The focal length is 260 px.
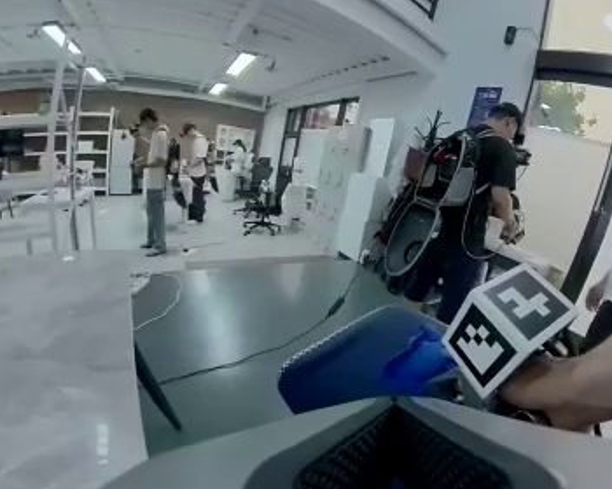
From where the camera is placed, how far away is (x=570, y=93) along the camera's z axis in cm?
148.7

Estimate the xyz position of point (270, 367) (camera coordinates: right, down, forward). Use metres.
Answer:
(-0.215, 0.639, 1.354)

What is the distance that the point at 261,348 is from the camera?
1499 millimetres

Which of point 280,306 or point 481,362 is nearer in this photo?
point 481,362

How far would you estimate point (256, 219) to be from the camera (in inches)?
201.61

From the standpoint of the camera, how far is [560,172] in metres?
1.629

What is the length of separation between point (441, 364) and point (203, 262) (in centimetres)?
300.2

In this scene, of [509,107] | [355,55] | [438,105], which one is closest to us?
[509,107]

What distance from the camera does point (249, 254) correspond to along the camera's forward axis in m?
3.546

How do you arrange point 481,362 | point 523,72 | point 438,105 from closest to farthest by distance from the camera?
1. point 481,362
2. point 523,72
3. point 438,105

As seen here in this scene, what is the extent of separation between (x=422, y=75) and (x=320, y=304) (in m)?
2.913

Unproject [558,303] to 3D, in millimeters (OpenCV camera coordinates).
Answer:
(180, 40, 129)

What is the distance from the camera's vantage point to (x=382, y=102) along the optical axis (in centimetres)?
339.8

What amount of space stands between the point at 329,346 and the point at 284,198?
4632mm

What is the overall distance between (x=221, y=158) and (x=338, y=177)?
4.399 metres

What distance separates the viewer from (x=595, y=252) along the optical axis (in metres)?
1.336

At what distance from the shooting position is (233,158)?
6296 millimetres

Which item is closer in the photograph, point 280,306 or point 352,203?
point 280,306

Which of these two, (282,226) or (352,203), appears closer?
(352,203)

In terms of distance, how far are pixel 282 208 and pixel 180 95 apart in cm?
403.5

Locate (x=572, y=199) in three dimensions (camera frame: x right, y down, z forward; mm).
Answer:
(2253, -482, 1528)

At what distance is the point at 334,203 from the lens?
355.7cm

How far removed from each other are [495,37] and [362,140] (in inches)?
74.45
